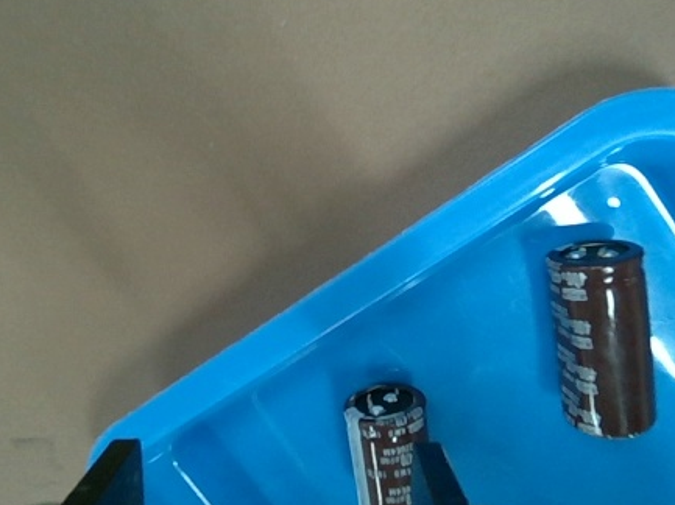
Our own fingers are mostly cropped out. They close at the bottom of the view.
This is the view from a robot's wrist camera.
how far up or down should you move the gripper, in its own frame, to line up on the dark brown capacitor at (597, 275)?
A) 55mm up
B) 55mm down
A)
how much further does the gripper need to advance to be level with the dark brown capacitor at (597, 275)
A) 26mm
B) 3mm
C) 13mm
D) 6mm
A)
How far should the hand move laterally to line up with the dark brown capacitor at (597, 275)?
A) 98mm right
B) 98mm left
A)
